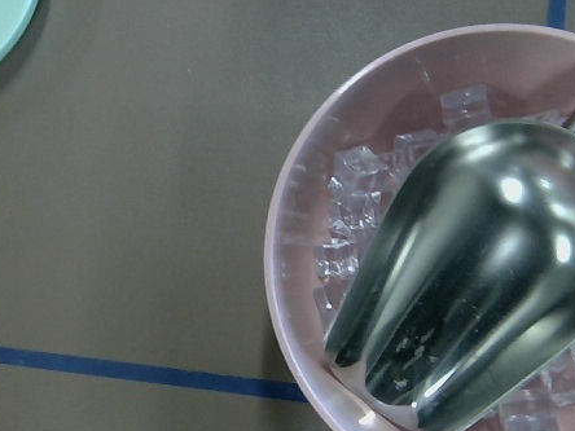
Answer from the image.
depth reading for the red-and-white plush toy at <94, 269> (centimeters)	Not in view
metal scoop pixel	<490, 276>
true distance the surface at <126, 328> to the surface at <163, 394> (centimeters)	4.4
